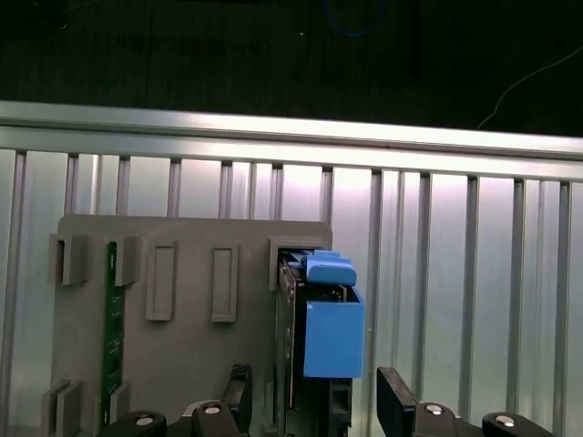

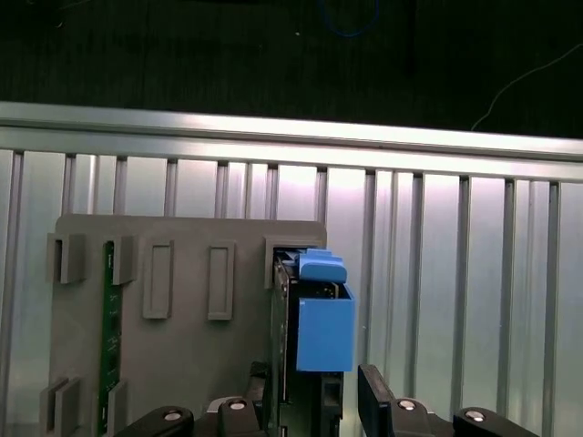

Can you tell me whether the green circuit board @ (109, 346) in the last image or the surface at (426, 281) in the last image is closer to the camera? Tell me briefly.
the green circuit board @ (109, 346) in the last image
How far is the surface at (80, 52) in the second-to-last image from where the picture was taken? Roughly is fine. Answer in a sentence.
The camera is 1.03 m from the surface at (80, 52) in the second-to-last image.
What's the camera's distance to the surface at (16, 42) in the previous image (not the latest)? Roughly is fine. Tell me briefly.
Roughly 1.02 m.
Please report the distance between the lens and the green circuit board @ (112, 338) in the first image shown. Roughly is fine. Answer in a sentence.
The green circuit board @ (112, 338) in the first image shown sits about 0.25 m away.
